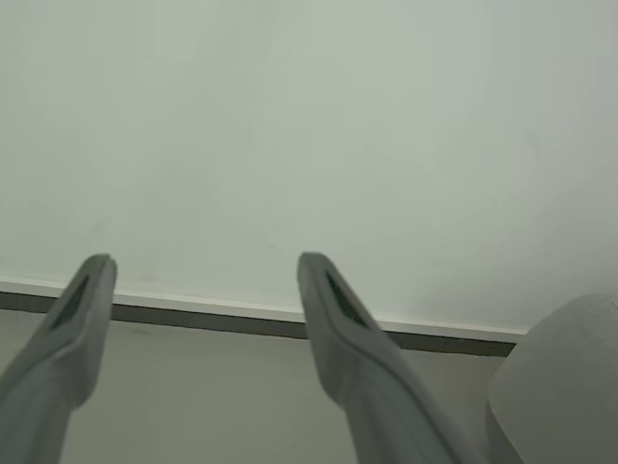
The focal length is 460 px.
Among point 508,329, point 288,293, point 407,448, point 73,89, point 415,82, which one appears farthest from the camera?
point 508,329

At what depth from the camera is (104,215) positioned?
0.656 metres

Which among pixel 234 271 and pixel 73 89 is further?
pixel 234 271

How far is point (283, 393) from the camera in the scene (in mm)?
756

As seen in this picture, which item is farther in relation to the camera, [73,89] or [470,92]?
[470,92]

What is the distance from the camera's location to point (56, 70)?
53.5cm

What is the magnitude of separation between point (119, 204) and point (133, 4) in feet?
0.931

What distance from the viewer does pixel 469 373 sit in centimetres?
94.1

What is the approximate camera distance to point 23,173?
0.589 meters

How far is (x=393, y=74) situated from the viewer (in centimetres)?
66.1

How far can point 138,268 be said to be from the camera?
0.720m

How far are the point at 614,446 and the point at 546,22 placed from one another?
0.524 metres

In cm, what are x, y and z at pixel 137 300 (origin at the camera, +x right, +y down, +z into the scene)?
(-29.1, 11.9, 74.0)

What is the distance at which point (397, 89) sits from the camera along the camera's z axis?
675 millimetres

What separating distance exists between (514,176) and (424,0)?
0.323m

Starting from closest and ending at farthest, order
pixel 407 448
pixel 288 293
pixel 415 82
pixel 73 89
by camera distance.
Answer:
1. pixel 407 448
2. pixel 73 89
3. pixel 415 82
4. pixel 288 293

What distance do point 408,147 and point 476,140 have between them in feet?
0.338

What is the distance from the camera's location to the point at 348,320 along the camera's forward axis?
3.54 inches

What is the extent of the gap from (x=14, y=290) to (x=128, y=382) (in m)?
0.252

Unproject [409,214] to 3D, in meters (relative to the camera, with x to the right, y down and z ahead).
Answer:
(0.157, -0.028, 0.792)

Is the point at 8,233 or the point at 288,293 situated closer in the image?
the point at 8,233

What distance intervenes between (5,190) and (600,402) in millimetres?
809

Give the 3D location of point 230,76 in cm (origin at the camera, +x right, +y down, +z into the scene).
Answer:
(-10.4, -21.0, 60.3)
